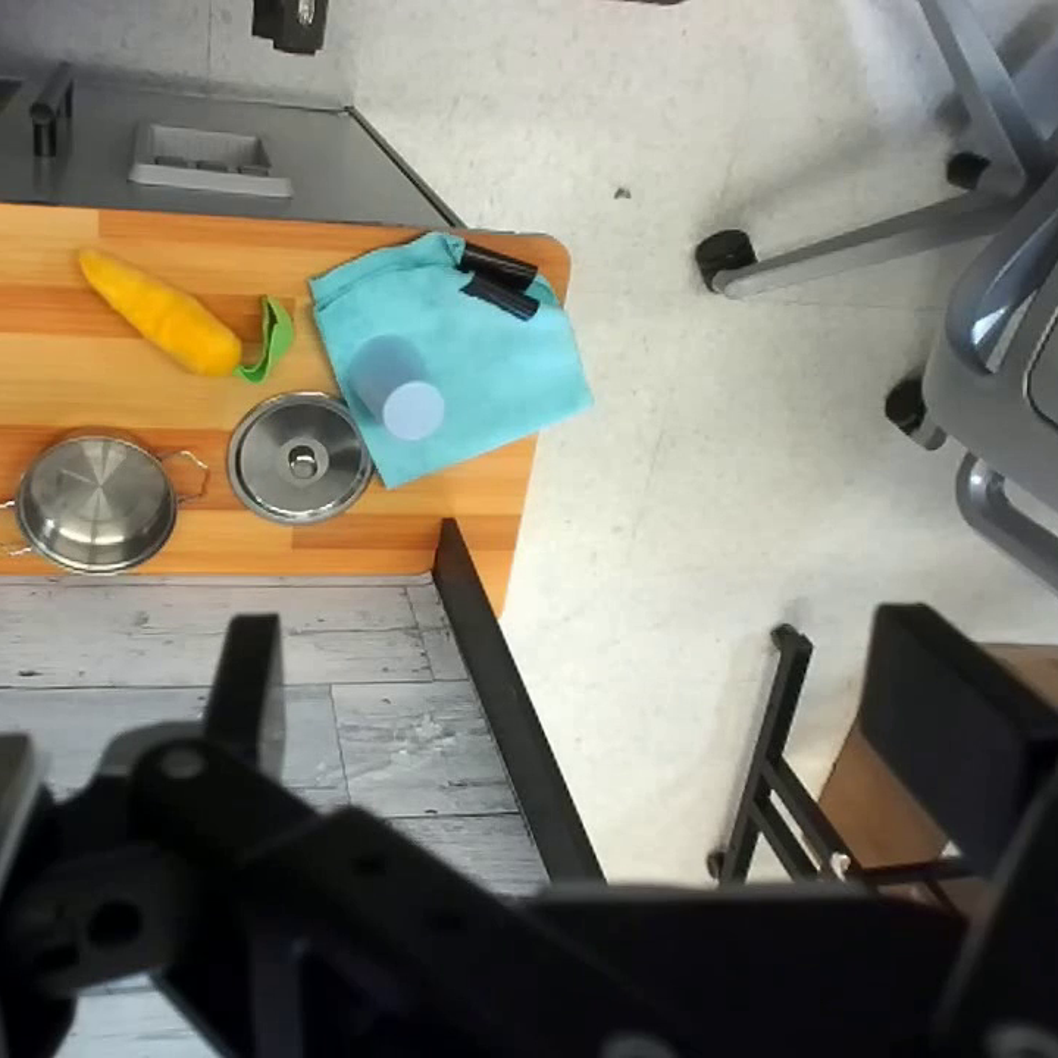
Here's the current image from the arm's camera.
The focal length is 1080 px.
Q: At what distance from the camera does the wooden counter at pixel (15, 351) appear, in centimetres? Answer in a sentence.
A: The camera sees the wooden counter at pixel (15, 351) at a depth of 64.7 centimetres.
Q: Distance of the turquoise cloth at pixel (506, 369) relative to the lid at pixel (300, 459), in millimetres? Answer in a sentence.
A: Going straight from the lid at pixel (300, 459) to the turquoise cloth at pixel (506, 369) covers 150 millimetres.
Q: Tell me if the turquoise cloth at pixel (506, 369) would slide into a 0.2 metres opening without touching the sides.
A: yes
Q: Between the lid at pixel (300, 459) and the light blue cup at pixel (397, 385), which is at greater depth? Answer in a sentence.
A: Between the lid at pixel (300, 459) and the light blue cup at pixel (397, 385), the object deeper in the scene is the lid.
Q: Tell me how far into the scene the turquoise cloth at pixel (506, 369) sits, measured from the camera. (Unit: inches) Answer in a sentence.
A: The depth of the turquoise cloth at pixel (506, 369) is 25.7 inches.
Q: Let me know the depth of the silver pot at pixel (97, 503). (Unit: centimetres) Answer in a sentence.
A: From the lens, the silver pot at pixel (97, 503) is about 70.0 centimetres away.
